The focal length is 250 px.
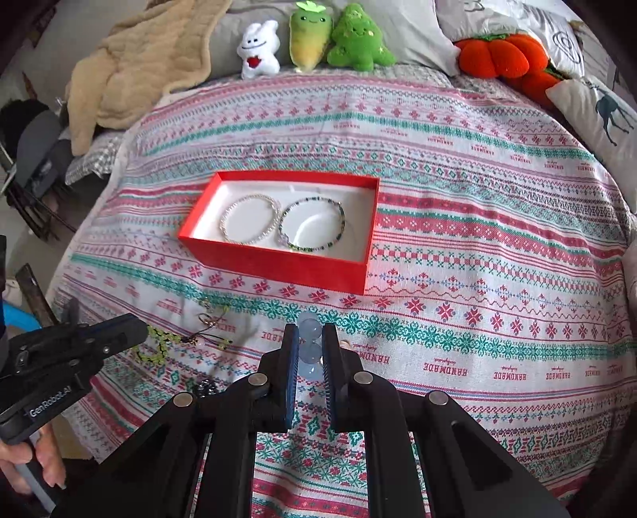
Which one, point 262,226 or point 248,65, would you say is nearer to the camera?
point 262,226

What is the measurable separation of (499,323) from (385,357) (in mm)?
118

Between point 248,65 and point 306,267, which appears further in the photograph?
point 248,65

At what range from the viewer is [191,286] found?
0.248 m

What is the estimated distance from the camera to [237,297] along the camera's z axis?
0.236 metres

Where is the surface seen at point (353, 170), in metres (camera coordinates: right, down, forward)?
(0.051, -0.119, 0.276)

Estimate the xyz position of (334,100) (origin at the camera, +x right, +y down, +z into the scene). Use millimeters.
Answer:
(39, -288, 345)

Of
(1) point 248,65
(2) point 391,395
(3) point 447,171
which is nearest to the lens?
(2) point 391,395

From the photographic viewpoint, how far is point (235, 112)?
0.394 metres

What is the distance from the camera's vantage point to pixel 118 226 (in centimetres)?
30.9

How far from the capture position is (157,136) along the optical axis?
45.5 centimetres

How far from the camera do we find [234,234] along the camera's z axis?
0.232 metres

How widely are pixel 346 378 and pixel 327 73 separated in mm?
641

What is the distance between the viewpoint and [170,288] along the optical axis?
247mm

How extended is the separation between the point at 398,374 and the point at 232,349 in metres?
0.149

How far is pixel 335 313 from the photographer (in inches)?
8.22

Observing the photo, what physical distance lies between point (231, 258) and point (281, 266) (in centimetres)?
5.3
